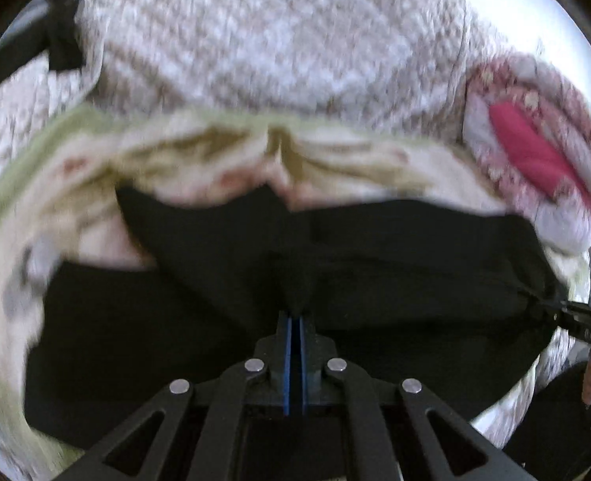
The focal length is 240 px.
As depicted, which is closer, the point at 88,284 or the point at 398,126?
the point at 88,284

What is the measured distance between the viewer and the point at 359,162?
1.033 feet

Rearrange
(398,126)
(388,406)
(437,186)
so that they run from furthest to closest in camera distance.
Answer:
(398,126)
(437,186)
(388,406)

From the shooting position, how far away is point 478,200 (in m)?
0.317

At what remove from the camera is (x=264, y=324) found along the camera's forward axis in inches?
5.16

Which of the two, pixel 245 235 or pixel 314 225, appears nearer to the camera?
pixel 245 235

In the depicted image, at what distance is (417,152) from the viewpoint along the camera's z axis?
0.400 m

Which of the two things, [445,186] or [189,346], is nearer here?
[189,346]

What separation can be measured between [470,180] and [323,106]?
309mm

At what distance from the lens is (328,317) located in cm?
13.6

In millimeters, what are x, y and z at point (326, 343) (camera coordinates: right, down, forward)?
(13, 41, 90)

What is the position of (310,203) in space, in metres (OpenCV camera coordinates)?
(0.016, -0.038, 0.246)

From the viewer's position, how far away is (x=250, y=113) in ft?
1.191

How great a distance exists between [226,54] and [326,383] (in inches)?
18.38

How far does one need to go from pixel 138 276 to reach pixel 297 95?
399mm

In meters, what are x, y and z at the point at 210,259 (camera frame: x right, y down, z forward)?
(-0.057, 0.013, 0.156)

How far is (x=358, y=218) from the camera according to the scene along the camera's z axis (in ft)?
0.722

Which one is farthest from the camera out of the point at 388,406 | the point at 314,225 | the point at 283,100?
the point at 283,100

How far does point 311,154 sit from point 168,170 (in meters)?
0.189

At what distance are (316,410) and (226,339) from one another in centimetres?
7.8

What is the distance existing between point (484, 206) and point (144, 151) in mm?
493

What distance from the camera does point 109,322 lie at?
116mm

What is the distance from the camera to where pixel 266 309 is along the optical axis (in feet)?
0.451
